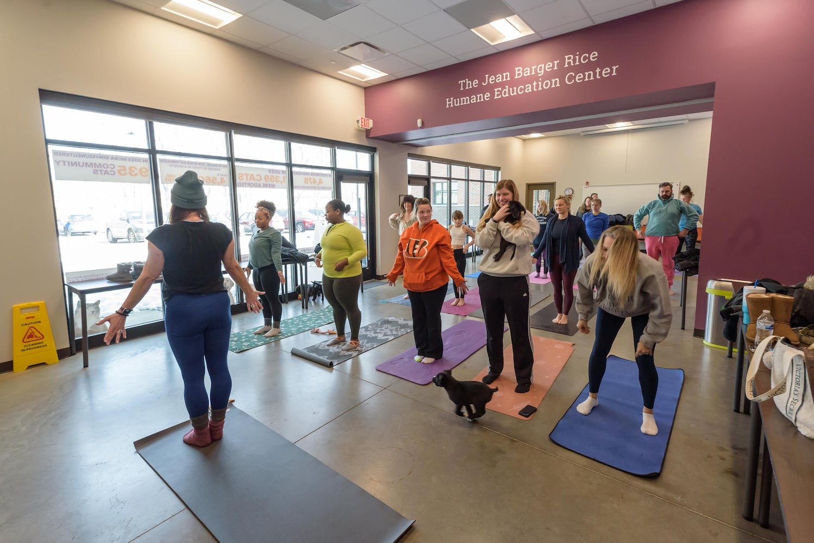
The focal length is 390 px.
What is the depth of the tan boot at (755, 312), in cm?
196.1
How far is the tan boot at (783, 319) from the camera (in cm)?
189.8
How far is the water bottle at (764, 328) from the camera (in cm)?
194.3
